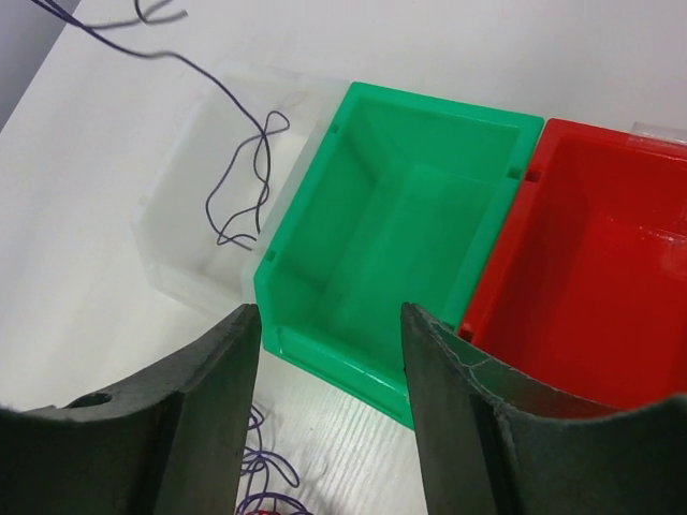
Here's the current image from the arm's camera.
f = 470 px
Compute the depth of the point at [233, 65] in camera coordinates. -> Maybe 13.5 inches.
Is the point at [638, 35] less than 5 inches out from the lens? -> No.
How far does the camera sit from the point at [561, 256]? -> Maybe 11.5 inches.
is the camera less than 7 inches away from the point at [499, 317] -> No.
From where this photo was taken, how far away is the point at [219, 437]? -> That's 3.8 inches.
Estimate depth: the point at [127, 349]. -> I'd say 15.5 inches.
How far into the scene is the point at [347, 127], counting from the camera? -> Roughly 11.4 inches from the viewpoint.
